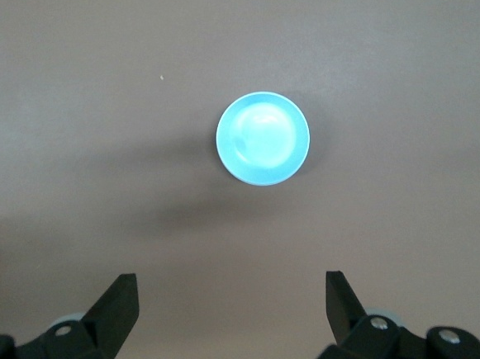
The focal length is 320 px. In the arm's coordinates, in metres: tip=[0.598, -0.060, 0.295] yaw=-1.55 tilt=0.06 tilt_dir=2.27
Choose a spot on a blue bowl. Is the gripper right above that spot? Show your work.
Blue bowl: pixel (263, 138)
Spot straight below the gripper: (253, 172)
Offset right in the image ~ 0.014 m
Offset up in the image ~ 0.047 m
Image right, in the arm's axes = (cos(yaw), sin(yaw)) = (cos(-1.55), sin(-1.55)) = (0.021, -1.000)
Image up, in the arm's axes = (-sin(yaw), cos(yaw)) = (1.000, 0.021)
Move = offset right * image right + offset up * image up = 0.014 * (0.021, -1.000) + 0.047 * (1.000, 0.021) = (0.047, -0.013) m
Goal = tip + move = (0.598, -0.060) + (0.047, -0.013) = (0.645, -0.073) m
Length of the move = sqrt(0.047**2 + (-0.013)**2) = 0.049 m
Lined up (within 0.02 m)? 0.049 >= 0.02, so no
